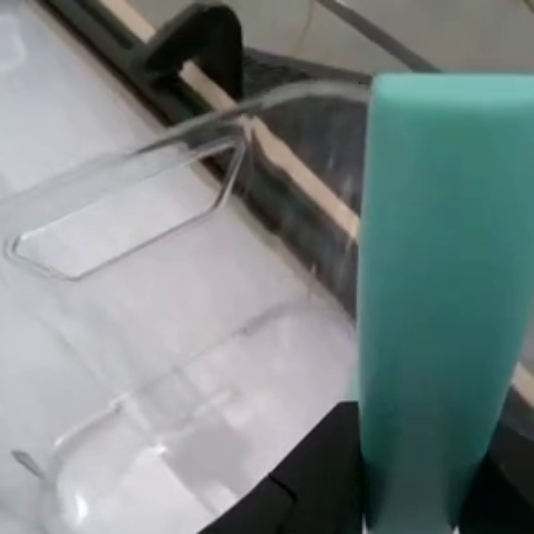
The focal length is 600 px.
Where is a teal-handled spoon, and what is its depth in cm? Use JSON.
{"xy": [450, 309], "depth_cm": 6.6}
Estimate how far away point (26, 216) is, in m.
0.169
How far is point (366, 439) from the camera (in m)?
0.080
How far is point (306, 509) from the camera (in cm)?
6.7
